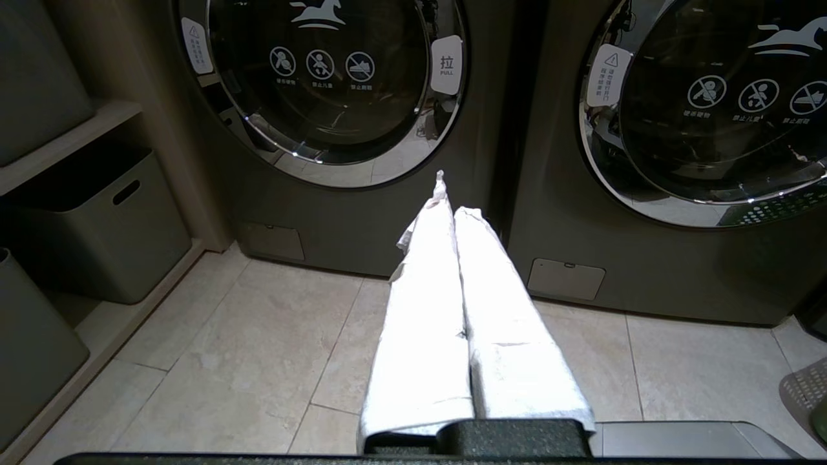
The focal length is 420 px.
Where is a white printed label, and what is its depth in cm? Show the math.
Location: (612, 59)
Endpoints: (590, 72), (622, 81)
Span in the image = sqrt((622 - 590)**2 + (81 - 72)**2) = 33 px
Real span ~ 5.4 cm
Depth = focal length * real span / span in the image = 420 * 5.4 / 33 = 68.7 cm
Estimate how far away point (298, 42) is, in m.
0.768
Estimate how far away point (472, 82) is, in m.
0.759
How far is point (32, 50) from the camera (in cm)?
73.5
